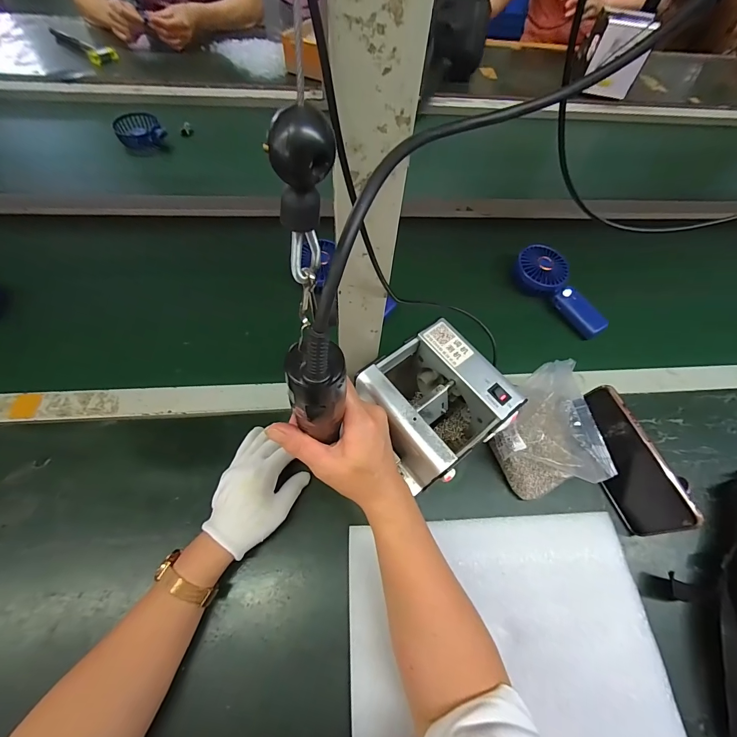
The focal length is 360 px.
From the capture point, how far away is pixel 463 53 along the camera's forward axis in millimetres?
909

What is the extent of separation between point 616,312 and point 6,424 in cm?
162.2

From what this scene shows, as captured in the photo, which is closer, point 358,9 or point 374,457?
point 358,9

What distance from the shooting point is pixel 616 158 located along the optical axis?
3.515 feet

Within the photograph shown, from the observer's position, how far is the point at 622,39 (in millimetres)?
839

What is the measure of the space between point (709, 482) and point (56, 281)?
3.850 ft

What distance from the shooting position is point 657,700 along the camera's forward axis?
358 millimetres

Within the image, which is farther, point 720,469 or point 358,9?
point 720,469

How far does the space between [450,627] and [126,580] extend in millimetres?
339

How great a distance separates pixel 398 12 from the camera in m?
0.141

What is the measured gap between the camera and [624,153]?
1058 mm

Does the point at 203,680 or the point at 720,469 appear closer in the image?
the point at 203,680

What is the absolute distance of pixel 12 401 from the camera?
0.465 meters

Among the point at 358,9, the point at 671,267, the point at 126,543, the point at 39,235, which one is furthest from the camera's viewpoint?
the point at 671,267

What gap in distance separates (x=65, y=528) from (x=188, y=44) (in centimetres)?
112.8

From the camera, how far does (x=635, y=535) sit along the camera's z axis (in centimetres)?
44.4

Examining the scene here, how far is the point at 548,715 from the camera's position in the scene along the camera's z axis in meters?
0.353

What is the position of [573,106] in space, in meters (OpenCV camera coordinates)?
(0.528, -0.674, 0.930)

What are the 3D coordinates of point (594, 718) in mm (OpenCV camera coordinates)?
(221, 342, 353)

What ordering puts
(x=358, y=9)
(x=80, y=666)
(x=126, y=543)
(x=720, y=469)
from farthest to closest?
(x=720, y=469), (x=126, y=543), (x=80, y=666), (x=358, y=9)

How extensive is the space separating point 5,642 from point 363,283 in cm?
49.3

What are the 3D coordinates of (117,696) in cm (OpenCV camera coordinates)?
(-21.2, 27.8, 30.6)

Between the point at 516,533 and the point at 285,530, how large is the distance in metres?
0.271
